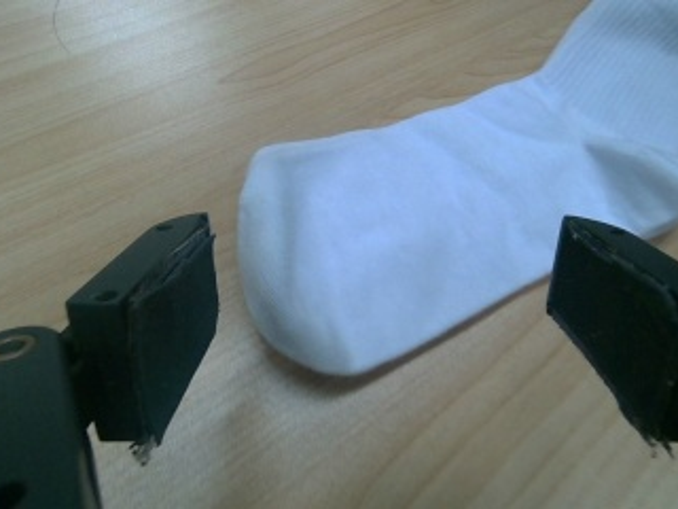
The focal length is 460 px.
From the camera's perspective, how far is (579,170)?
0.601 feet

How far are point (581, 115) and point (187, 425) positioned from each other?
197 mm

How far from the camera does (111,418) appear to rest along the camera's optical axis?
7.5cm

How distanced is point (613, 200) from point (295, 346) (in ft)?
0.461

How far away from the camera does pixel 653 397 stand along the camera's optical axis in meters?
0.074

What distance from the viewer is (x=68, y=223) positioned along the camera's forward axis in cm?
16.4

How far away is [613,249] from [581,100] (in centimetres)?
14.8

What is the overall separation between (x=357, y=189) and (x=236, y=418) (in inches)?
3.46

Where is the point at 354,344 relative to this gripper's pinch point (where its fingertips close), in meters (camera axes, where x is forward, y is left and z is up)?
(0.030, 0.009, -0.026)

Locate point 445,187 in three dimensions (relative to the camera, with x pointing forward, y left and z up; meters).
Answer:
(0.173, -0.041, 0.025)

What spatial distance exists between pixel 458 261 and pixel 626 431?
0.249 ft

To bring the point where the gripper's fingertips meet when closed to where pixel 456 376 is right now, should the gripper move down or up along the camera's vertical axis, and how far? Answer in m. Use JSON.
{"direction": "down", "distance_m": 0.038}

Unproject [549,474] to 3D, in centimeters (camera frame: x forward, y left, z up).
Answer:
(13.6, -6.4, -6.6)

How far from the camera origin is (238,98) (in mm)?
199

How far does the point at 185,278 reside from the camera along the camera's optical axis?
0.089m

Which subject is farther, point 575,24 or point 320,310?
point 575,24

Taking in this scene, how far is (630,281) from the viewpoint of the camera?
0.256 ft

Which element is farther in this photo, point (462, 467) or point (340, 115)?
point (340, 115)

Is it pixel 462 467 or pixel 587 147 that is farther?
pixel 587 147

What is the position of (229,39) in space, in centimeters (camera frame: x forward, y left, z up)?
(21.6, 5.1, 10.1)

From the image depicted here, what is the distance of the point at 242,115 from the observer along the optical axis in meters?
0.194

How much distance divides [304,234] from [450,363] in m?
0.065

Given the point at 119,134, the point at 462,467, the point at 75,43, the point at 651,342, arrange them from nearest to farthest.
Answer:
the point at 651,342 < the point at 462,467 < the point at 119,134 < the point at 75,43

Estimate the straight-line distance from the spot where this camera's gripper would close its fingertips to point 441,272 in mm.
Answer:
52

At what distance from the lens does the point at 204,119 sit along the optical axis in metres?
0.191

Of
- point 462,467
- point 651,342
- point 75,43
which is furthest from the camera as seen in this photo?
point 75,43

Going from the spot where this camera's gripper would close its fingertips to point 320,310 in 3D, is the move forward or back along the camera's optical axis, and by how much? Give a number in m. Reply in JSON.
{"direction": "forward", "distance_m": 0.032}
